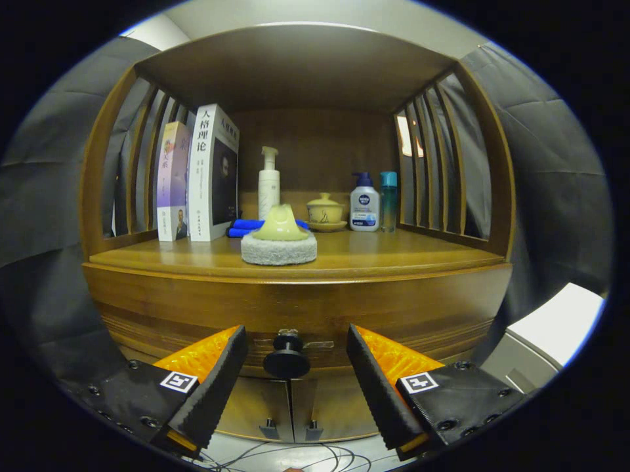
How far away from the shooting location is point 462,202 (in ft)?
0.909

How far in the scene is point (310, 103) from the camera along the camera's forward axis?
446 millimetres

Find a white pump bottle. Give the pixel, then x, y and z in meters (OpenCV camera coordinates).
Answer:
(270, 181), at (-0.084, -0.119, 0.392)

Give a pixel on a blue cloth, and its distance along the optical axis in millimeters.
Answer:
(246, 225), 344 millimeters

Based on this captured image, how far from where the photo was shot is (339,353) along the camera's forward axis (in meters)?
0.168

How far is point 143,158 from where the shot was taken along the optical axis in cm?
26.2

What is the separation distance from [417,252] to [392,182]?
0.220m

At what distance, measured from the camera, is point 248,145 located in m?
0.473

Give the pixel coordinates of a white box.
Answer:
[547, 334]

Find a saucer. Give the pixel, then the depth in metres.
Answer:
(328, 227), 0.398 metres

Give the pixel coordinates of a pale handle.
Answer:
(279,225)

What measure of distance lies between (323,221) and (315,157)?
21.1 centimetres

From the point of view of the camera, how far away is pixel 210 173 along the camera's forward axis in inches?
11.47

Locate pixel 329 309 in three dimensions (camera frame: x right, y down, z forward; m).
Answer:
(0.013, 0.069, 0.167)

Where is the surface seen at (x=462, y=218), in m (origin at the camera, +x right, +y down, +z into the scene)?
(0.236, -0.034, 0.282)

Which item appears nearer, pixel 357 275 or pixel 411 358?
pixel 411 358

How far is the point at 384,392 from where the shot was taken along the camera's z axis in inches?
2.50

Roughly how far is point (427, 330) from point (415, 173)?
370 mm

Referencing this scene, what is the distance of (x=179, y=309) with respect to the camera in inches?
6.17

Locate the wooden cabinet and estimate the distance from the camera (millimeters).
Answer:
(298, 308), 165 millimeters

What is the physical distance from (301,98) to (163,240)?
0.464 metres

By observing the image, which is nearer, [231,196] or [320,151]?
[231,196]

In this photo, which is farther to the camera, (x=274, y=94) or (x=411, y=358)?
(x=274, y=94)
